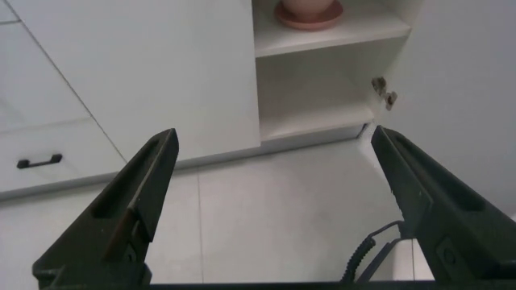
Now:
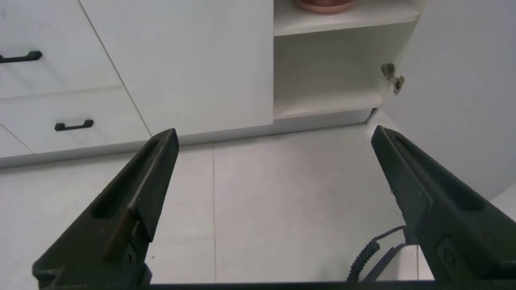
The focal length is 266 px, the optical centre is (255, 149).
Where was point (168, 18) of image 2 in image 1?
[136, 44]
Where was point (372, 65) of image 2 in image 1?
[362, 80]
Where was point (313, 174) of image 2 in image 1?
[305, 197]
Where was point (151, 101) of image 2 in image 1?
[124, 132]
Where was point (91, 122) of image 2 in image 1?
[59, 156]
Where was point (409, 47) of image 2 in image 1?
[400, 61]
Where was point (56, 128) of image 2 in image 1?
[19, 166]
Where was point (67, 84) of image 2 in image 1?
[26, 120]
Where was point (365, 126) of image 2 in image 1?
[357, 140]
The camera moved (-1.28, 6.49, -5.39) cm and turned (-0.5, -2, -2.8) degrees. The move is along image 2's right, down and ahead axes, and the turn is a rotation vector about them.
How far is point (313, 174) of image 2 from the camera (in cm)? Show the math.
In image 1: (305, 197)
Lens distortion: small
Corrected for the turn = (305, 197) rotated by (0.5, 2, 2.8) degrees = (312, 198)
Parallax in y = 198 − 174 = 24 px
Pixels from centre = 198 − 149 = 49 px
Depth = (focal length × move down − pixels from centre × move ahead) / parallax = (266 × 6.49 − 49 × (-5.39)) / 24 = (1726.34 − (-264.11)) / 24 = 1990.45 / 24 = 82.9 cm
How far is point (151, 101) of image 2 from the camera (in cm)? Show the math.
In image 1: (124, 132)
Lens distortion: small
Corrected for the turn = (124, 132) rotated by (0.5, 2, 2.8) degrees = (136, 124)
Parallax in y = 124 − 101 = 23 px
Pixels from centre = 124 − 149 = -25 px
Depth = (focal length × move down − pixels from centre × move ahead) / parallax = (266 × 6.49 − (-25) × (-5.39)) / 23 = (1726.34 − 134.75) / 23 = 1591.59 / 23 = 69.2 cm
